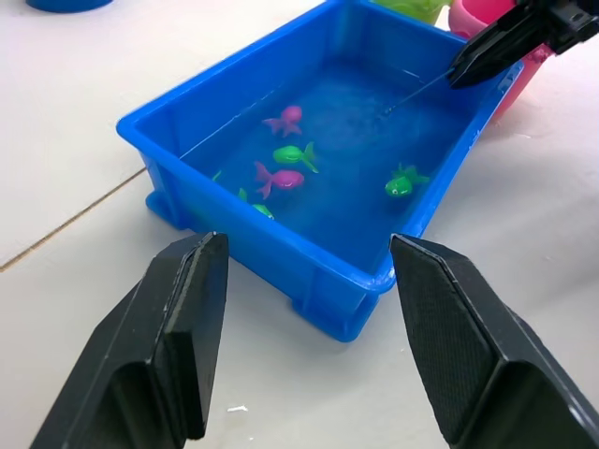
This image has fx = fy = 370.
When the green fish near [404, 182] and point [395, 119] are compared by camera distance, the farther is point [395, 119].
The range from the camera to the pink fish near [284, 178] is 293 mm.
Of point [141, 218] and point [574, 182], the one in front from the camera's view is point [141, 218].
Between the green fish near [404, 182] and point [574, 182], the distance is 192 mm.
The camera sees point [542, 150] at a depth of 381 mm.
